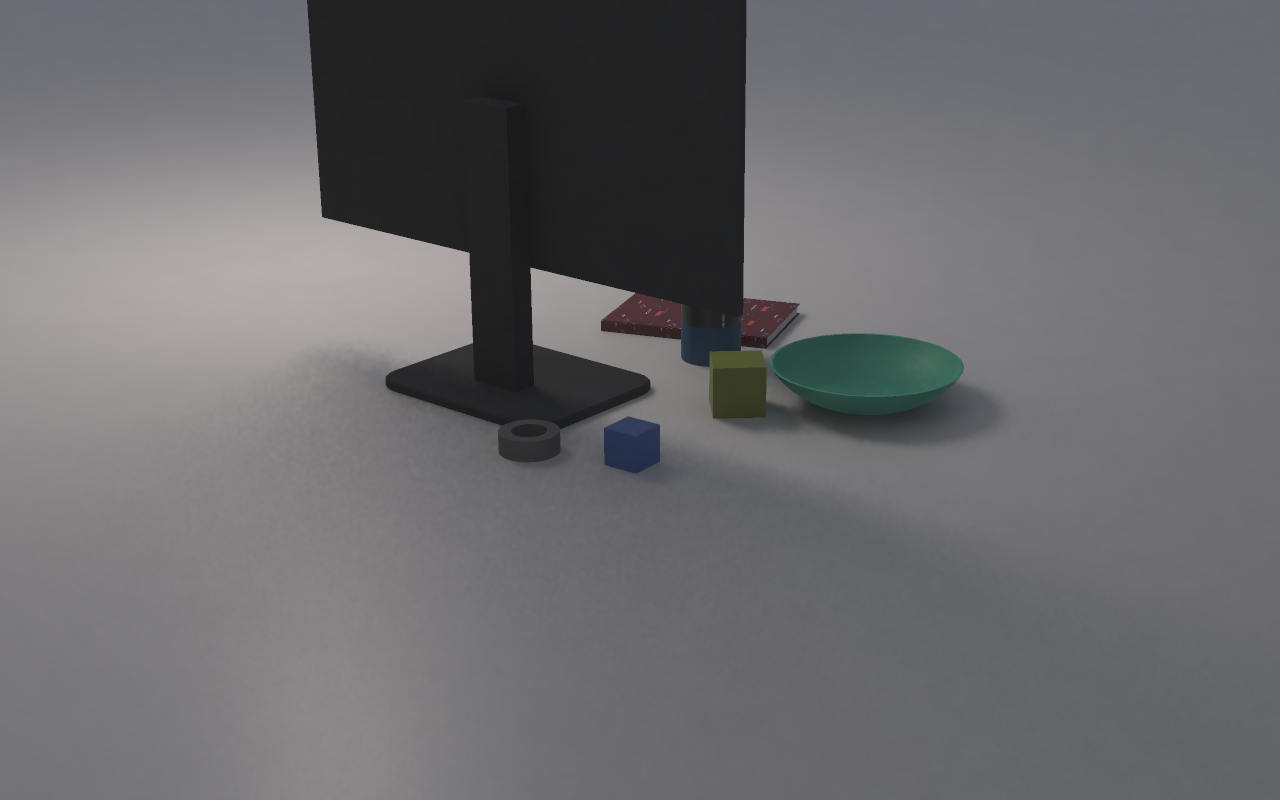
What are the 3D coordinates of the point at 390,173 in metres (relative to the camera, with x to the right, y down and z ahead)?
(-0.245, -0.222, 1.838)

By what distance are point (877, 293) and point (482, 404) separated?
554 millimetres

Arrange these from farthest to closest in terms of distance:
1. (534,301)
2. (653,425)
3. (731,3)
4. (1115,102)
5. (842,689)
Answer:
(1115,102) > (534,301) > (653,425) > (731,3) > (842,689)

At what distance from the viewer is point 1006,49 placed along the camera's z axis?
3.551 m

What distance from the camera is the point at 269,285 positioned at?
213.6 cm

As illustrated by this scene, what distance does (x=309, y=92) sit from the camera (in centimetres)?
321.1

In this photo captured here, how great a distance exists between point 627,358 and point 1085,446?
0.475 m

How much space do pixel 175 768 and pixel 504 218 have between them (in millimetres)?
697

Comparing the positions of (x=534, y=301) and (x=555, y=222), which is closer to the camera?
(x=555, y=222)

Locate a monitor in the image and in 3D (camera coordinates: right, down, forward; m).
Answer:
(539,168), at (-0.091, -0.210, 1.703)

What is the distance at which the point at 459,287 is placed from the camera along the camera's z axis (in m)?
2.122

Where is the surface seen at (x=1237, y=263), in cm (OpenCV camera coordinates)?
(69.7, -15.9, 218.6)

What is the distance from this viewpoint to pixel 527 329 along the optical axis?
5.772ft

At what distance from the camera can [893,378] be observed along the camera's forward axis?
1806 mm

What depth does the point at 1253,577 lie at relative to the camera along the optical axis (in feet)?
4.601

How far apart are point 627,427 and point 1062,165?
1.263m

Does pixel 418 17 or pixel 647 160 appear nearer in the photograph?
pixel 647 160

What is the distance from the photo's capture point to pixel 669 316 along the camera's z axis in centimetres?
197.6
